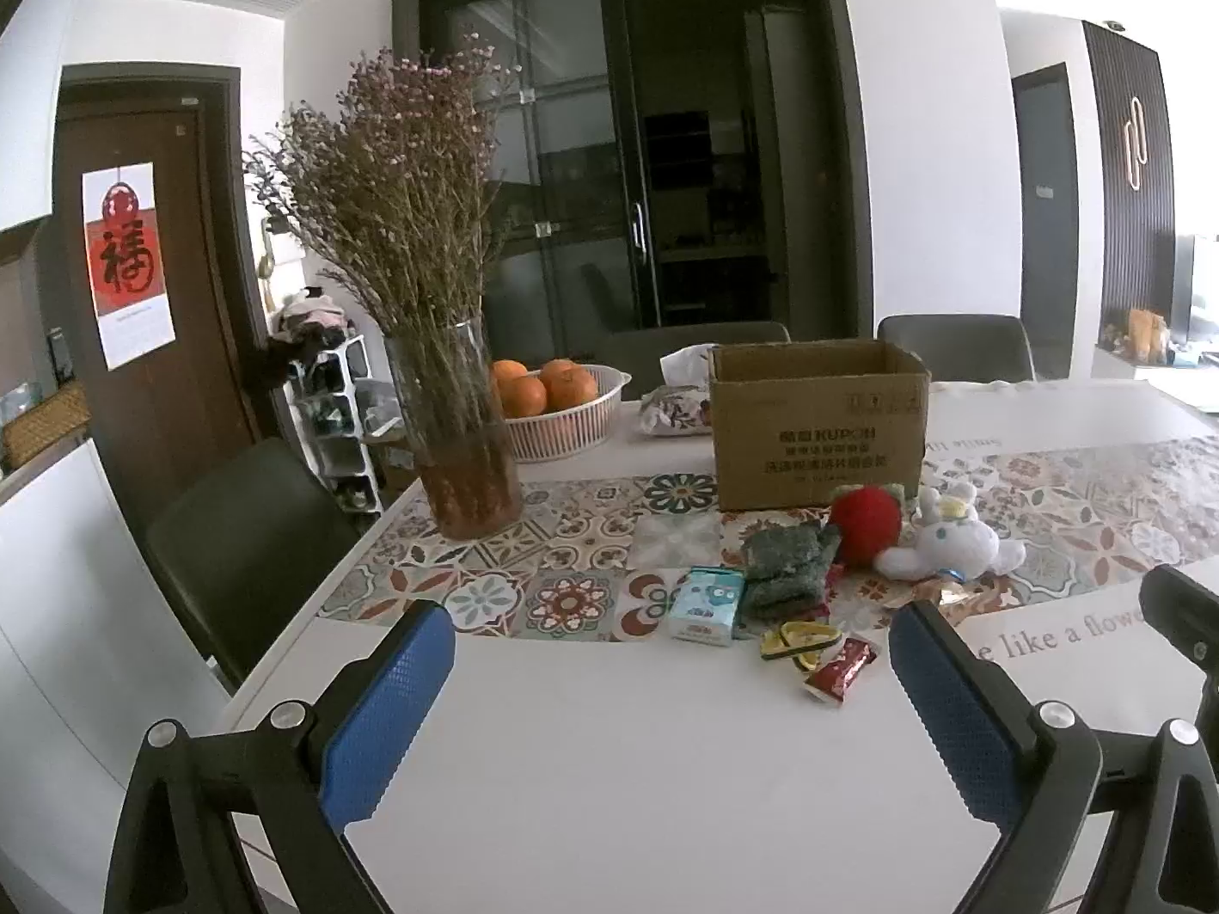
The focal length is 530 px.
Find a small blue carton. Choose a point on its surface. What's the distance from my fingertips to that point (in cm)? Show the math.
Where the fingertips would meet: at (670, 591), depth ≈ 13.1 cm
Small blue carton: at (704, 605), depth ≈ 41.3 cm
Ahead = object depth - fingertip depth = 41.3 - 13.1 = 28.2 cm
Right of the fingertips ≈ 2.7 cm
Down from the fingertips ≈ 8.7 cm
Distance = sqrt(ahead^2 + right^2 + down^2) = sqrt(28.2^2 + 2.7^2 + 8.7^2) = 29.6 cm
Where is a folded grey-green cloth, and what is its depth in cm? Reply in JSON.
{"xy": [786, 568], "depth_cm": 41.3}
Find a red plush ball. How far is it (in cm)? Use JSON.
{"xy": [865, 525], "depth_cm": 44.0}
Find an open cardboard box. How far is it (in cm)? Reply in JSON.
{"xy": [816, 425], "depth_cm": 52.6}
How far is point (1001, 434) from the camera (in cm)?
67.9
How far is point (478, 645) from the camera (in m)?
0.425
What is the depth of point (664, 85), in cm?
154.7
